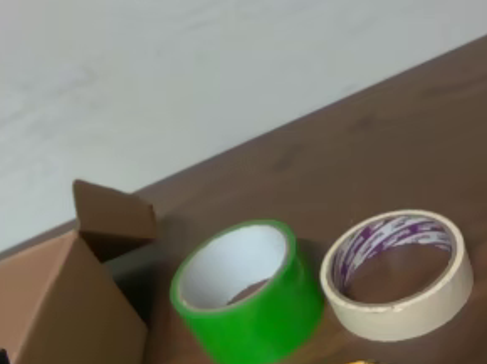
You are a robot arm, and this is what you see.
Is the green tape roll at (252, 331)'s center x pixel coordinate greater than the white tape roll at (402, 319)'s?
no
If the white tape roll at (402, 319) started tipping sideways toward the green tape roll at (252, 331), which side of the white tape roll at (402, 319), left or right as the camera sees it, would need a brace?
left
